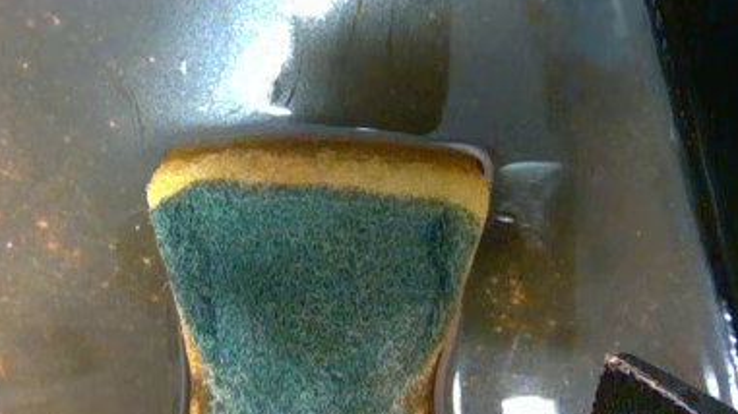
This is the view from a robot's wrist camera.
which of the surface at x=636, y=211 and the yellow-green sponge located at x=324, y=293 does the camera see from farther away the surface at x=636, y=211
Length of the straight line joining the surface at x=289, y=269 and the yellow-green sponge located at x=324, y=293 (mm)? roughly 7 mm
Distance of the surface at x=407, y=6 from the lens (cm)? roughly 11.4 cm
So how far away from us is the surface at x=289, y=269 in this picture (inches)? roughly 4.0 in
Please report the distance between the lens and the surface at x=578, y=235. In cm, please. roughly 12.5 cm
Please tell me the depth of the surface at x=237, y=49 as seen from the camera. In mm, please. roughly 115 mm
